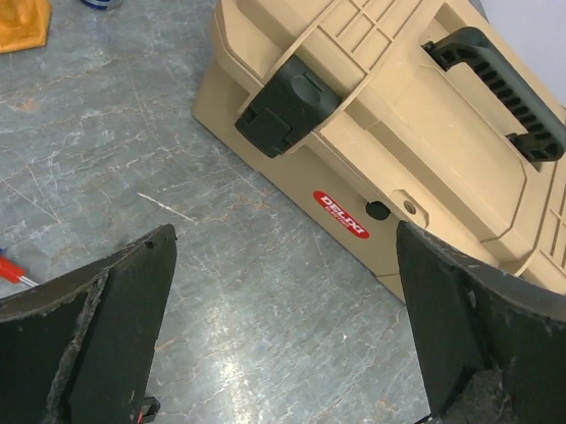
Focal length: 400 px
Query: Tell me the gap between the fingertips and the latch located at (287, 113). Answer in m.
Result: 0.180
